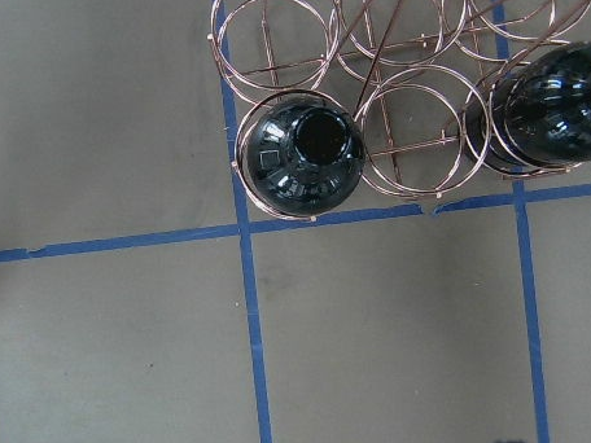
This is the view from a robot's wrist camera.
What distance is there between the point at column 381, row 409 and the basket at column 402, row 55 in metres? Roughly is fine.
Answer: Around 0.31 m, point to point.
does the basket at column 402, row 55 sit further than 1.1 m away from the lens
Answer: No.
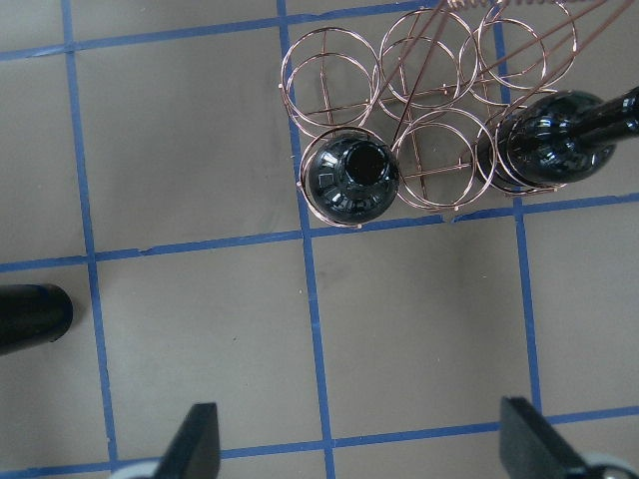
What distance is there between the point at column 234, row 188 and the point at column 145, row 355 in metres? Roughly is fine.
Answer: Around 0.22 m, point to point.
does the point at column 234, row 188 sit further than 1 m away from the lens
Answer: No.
